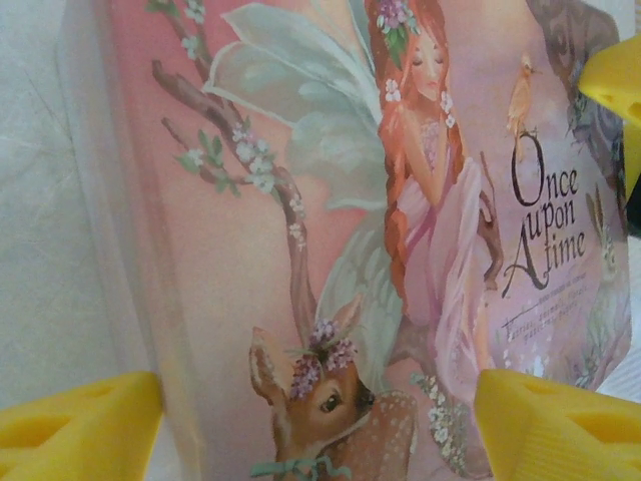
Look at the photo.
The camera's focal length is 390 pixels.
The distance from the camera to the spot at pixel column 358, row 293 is 90 millimetres.
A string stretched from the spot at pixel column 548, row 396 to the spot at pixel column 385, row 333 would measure 36 millimetres.
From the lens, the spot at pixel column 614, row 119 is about 194 millimetres away.
